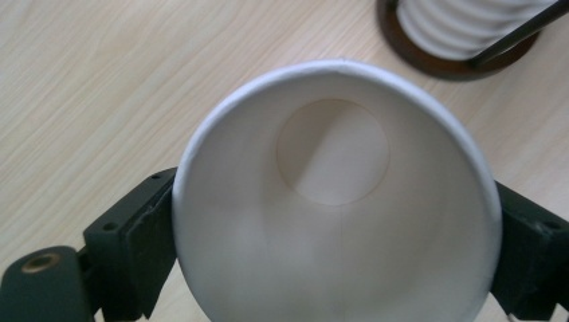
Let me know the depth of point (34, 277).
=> 2.1 inches
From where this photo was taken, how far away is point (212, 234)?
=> 3.4 inches
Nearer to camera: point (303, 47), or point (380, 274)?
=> point (380, 274)
